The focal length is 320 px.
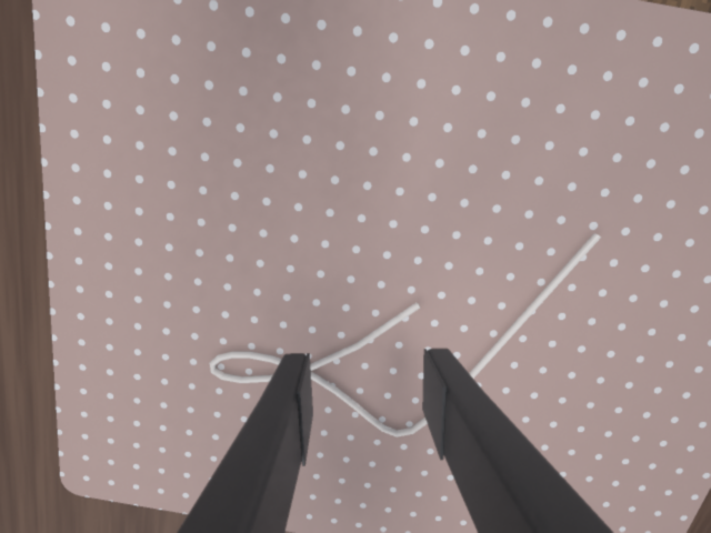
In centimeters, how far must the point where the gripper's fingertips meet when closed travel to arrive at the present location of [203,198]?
12.1

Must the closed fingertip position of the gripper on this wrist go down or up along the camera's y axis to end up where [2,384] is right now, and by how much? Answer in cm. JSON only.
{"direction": "down", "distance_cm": 3.1}

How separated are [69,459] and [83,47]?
0.238 metres

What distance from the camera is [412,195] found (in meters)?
0.157

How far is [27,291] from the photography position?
178 millimetres

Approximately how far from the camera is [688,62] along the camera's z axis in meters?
0.140

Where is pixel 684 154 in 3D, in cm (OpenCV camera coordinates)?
(15.4, -5.2, 14.8)

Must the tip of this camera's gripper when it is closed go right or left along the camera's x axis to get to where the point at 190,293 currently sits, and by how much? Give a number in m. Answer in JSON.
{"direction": "left", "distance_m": 0.094}

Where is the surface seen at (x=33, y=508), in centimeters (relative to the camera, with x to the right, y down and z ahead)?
(-21.7, 16.3, 21.4)

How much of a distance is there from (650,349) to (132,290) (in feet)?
0.928

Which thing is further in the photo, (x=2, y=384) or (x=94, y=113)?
(x=2, y=384)

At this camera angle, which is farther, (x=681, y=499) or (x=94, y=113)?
(x=681, y=499)

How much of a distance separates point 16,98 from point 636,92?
0.957 ft

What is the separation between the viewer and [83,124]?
155 mm

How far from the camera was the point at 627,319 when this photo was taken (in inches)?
6.60

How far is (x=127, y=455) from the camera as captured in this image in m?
0.200

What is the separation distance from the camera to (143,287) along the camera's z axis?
0.173 meters

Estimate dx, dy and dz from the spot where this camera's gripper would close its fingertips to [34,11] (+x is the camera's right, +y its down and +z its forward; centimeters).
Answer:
(-15.0, -15.7, 3.2)

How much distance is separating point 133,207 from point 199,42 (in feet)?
0.280

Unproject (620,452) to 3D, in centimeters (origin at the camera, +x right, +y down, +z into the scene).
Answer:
(15.6, 10.9, 18.6)

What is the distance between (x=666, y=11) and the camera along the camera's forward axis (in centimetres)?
13.6

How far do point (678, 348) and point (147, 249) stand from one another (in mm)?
289

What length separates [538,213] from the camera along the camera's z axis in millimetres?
157

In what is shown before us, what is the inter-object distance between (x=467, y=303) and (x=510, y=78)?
0.109 metres
